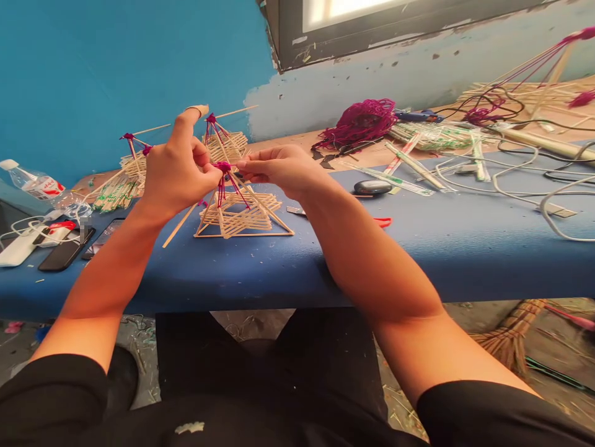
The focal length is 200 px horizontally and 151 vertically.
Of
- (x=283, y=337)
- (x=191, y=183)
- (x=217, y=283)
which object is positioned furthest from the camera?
(x=283, y=337)

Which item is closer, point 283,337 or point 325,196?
point 325,196

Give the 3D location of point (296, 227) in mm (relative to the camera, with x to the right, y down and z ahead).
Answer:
(-4, 10, 404)

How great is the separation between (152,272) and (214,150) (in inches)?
17.79

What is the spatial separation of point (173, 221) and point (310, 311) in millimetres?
470

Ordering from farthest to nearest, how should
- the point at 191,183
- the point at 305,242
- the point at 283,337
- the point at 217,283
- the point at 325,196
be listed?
the point at 283,337
the point at 305,242
the point at 217,283
the point at 325,196
the point at 191,183

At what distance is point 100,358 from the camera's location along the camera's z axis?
0.558 feet

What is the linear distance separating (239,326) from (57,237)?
0.945 metres

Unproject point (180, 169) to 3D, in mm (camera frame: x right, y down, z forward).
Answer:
(-118, -77, 183)

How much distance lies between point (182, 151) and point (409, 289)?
33.4 centimetres

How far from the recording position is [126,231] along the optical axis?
184 millimetres

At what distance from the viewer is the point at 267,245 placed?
360 mm

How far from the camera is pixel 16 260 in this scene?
276 mm

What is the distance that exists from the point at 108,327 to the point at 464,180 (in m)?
0.701

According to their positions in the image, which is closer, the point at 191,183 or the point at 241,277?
the point at 191,183

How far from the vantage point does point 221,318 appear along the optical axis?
993 mm

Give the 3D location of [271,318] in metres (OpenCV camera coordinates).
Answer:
(-0.125, 0.619, 1.015)

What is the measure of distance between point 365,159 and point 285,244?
395 mm

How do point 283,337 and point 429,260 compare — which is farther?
point 283,337

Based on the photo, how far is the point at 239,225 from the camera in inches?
13.32

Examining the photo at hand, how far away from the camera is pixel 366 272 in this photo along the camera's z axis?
11.78 inches

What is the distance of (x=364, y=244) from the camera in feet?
0.969

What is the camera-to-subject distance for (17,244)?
0.295 meters
